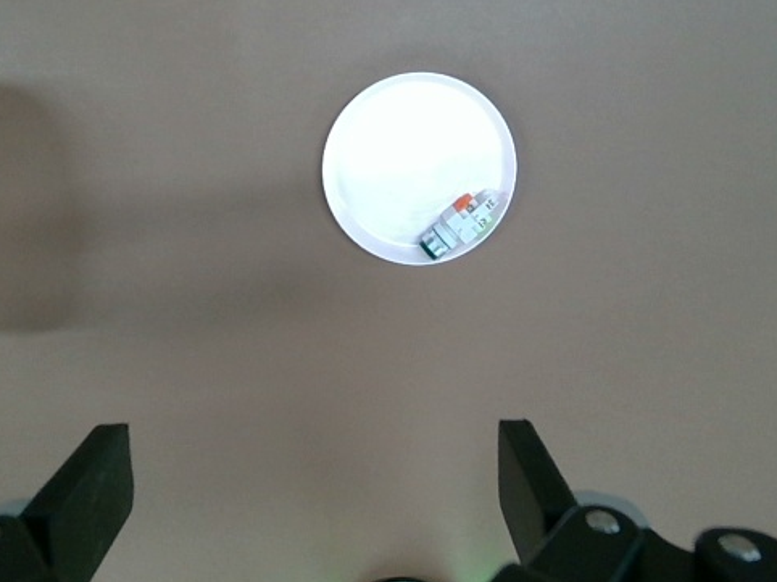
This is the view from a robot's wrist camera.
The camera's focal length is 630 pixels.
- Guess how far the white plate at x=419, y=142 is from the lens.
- Approx. 60.1 cm
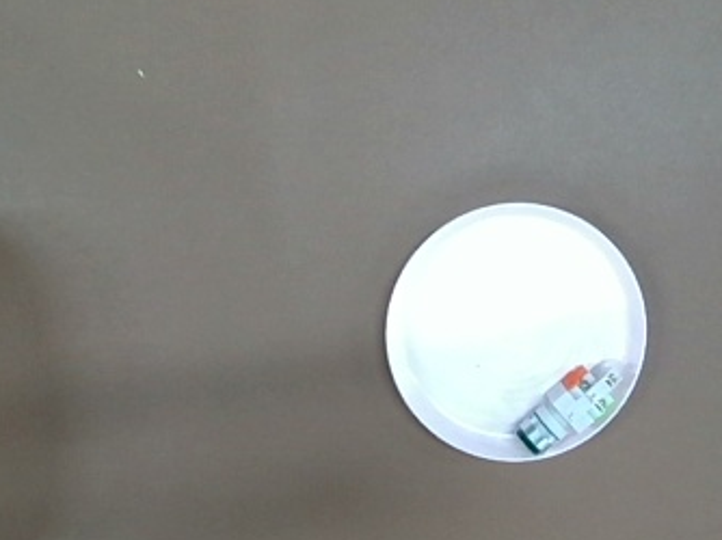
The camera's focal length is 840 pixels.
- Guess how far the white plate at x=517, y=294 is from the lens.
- Approx. 59.9 cm
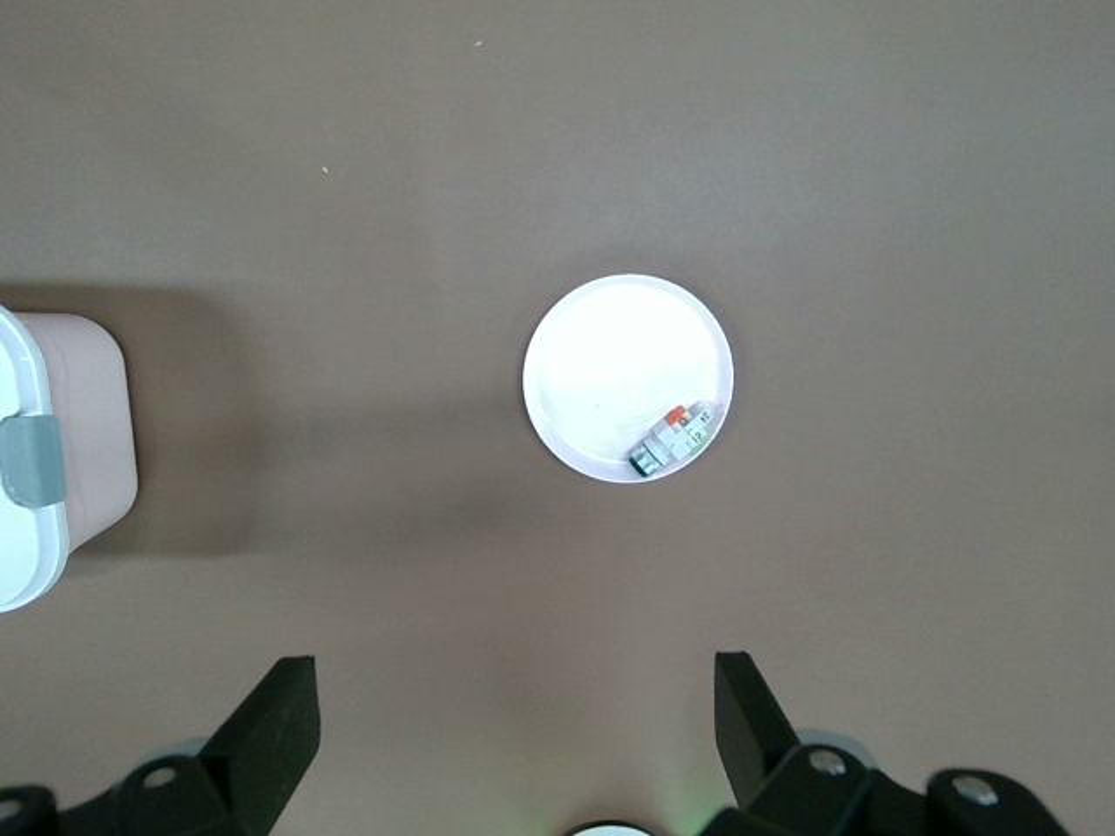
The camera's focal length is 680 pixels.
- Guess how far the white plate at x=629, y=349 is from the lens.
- Approx. 59.9 cm
